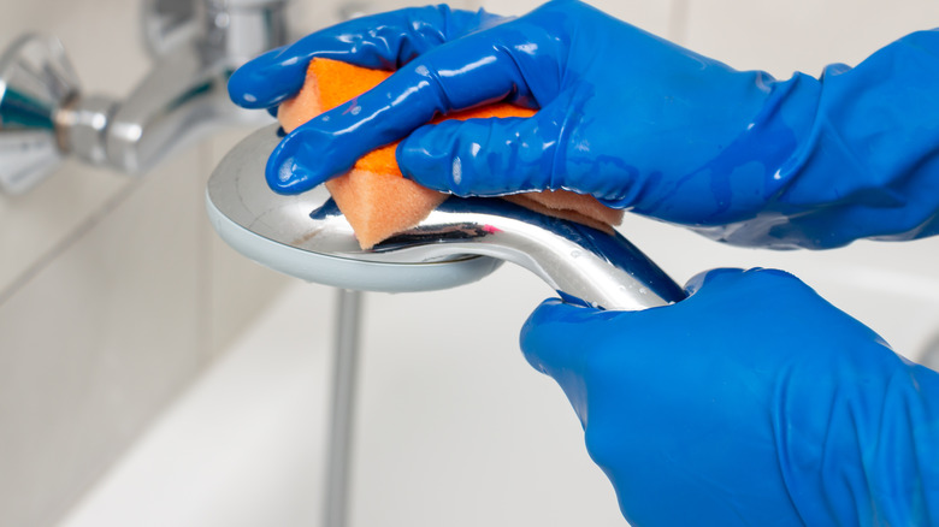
Q1. which is larger the orange sponge or the shower head nozzle plate
A1. The orange sponge.

Q2. If I'm looking through this camera, how far away is the shower head nozzle plate?
A2. Around 512 millimetres.

Q3. How much is the distance from the orange sponge seen at column 383, row 175 to the shower head nozzle plate seen at column 314, row 232?
A3. Around 32 millimetres.

